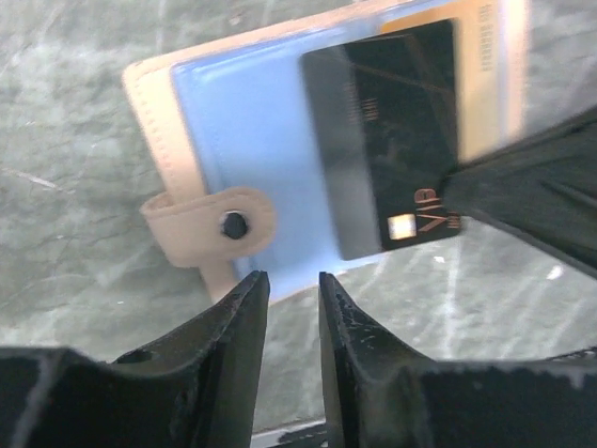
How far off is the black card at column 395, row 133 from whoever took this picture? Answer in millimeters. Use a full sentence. Along the camera's viewing axis, the black card at column 395, row 133 is 160 mm out.
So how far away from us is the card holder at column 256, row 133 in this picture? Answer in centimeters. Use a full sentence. The card holder at column 256, row 133 sits 14.5 cm from the camera.
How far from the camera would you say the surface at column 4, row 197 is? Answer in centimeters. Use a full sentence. The surface at column 4, row 197 has a depth from the camera of 12.9 cm.
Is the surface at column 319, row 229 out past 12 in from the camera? No.
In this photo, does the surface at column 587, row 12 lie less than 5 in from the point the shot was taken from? No.
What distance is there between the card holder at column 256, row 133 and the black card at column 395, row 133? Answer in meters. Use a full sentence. The estimated distance from the black card at column 395, row 133 to the card holder at column 256, row 133 is 0.054 m.
